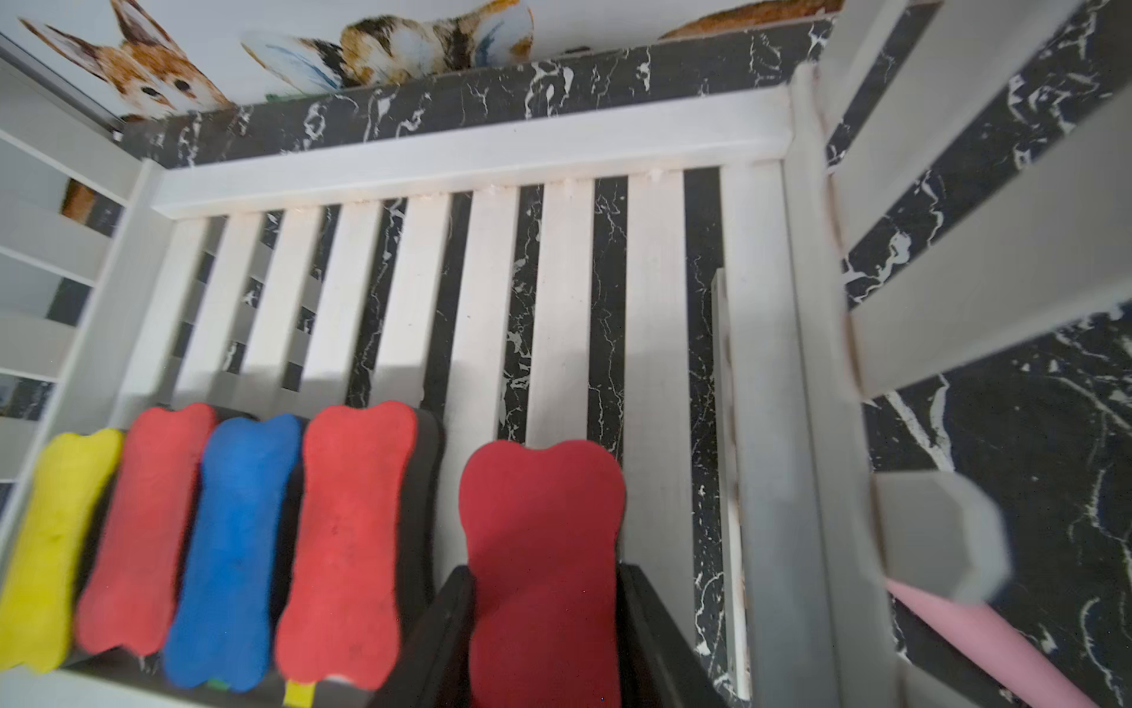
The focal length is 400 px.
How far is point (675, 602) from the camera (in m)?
0.109
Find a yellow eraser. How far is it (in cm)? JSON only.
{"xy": [88, 468], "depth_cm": 14.1}
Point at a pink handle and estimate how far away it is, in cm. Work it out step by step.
Location: (976, 630)
Endpoints: (975, 663), (1008, 624)
Apparent size = sqrt((1008 - 975)^2 + (663 - 624)^2) = 51 px
Physical size ≈ 2.2 cm
Depth = focal length * physical size / apparent size = 400 * 2.2 / 51 = 17.3 cm
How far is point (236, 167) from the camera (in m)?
0.191
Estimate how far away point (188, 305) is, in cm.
18.6
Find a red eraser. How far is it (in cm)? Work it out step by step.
Location: (540, 500)
Endpoints: (472, 574), (615, 574)
Apparent size = 615 - 472 = 143 px
Physical size ≈ 3.1 cm
Depth = focal length * physical size / apparent size = 400 * 3.1 / 143 = 8.7 cm
